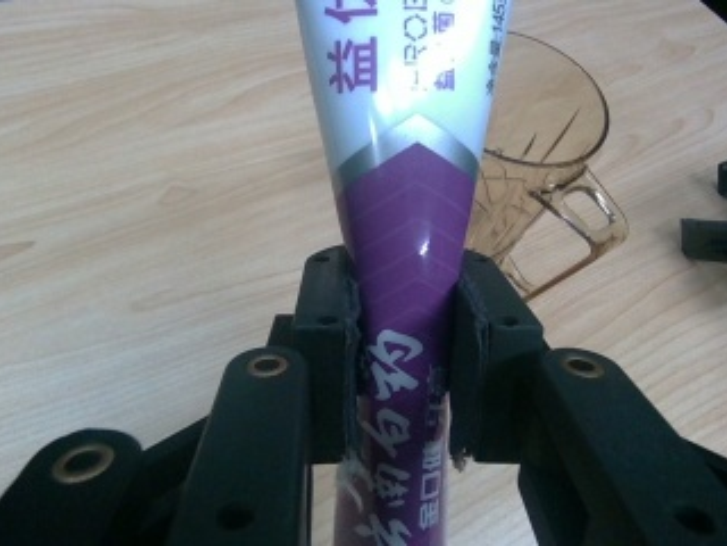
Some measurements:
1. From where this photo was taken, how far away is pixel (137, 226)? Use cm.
around 25.5 cm
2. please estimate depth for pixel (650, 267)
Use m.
around 0.298 m
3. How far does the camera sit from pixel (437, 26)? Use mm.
around 75 mm
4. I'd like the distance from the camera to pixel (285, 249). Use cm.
around 26.2 cm
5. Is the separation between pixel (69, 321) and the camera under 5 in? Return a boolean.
false
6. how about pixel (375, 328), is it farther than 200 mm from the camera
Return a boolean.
false
